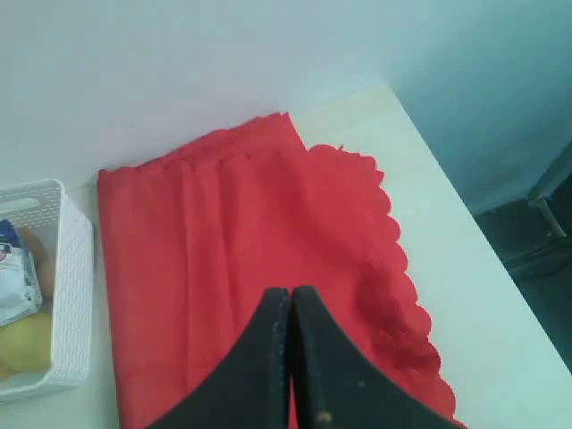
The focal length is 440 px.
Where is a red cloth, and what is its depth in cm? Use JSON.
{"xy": [231, 259], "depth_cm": 49.6}
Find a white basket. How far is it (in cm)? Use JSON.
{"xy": [71, 295], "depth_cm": 45.2}
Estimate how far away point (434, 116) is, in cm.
71.0
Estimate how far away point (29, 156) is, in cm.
50.5
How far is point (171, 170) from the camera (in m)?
0.549
